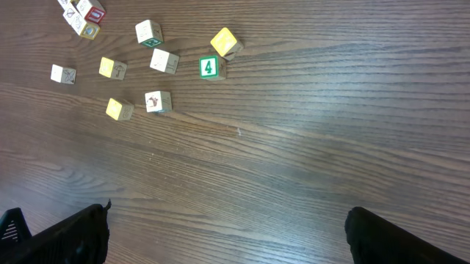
Sideways and up-down adjustment to point the claw at the wooden cube @ (213,69)?
Answer:
0.029m to the left; 0.011m up
What is the depth gap between the gripper fingertips and the wooden cube @ (213,69), along the approach direction only?
Answer:
0.269m
What tool-frame translation puts the tip on the yellow cube @ (228,45)?
Answer:
0.009m to the left; 0.043m up; 0.272m forward
